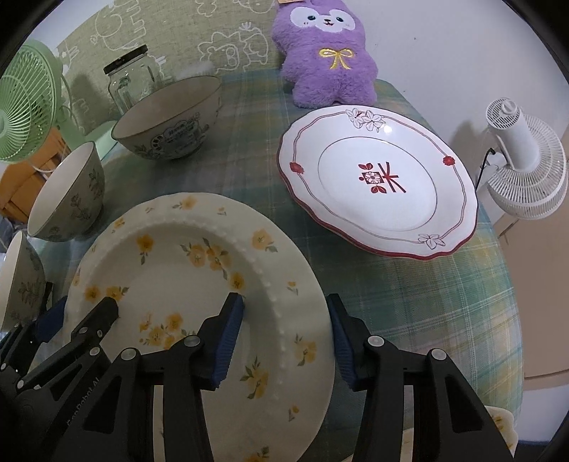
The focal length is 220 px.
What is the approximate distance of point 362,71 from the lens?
19.9cm

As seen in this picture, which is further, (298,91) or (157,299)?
(298,91)

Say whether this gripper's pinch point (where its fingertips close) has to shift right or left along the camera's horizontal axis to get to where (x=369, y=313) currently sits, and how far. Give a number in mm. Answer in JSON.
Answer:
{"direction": "right", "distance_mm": 54}

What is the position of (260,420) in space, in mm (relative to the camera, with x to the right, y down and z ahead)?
(-11, 85, 80)

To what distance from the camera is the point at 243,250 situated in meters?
0.12

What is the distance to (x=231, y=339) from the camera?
0.09 meters

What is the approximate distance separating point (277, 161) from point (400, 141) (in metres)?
0.14

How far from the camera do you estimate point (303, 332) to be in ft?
0.31

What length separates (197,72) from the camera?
198 millimetres

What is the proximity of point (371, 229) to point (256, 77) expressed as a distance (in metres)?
0.34

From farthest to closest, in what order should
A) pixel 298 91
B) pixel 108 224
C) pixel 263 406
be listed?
pixel 298 91 > pixel 108 224 > pixel 263 406

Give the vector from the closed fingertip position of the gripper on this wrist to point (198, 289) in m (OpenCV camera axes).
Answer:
(-0.056, -0.007, 0.004)

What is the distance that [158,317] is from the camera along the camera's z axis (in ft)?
0.42

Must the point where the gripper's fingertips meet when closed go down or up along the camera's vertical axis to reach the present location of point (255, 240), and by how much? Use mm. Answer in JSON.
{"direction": "up", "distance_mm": 38}

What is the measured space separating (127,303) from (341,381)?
0.16 metres

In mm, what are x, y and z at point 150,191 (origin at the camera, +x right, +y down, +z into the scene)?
(-137, -54, 194)

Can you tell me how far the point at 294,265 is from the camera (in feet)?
0.36

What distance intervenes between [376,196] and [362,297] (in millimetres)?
83

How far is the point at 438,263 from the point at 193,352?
0.556ft

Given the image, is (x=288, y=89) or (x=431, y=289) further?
(x=288, y=89)

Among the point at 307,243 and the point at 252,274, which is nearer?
the point at 252,274

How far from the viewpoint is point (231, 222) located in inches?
4.98

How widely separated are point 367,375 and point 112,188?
307mm

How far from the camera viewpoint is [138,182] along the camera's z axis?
20.4cm

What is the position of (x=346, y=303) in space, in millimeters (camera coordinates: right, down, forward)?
(41, 38, 132)

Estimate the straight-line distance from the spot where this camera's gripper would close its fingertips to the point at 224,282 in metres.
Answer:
0.04

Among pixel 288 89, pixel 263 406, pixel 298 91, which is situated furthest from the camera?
pixel 288 89
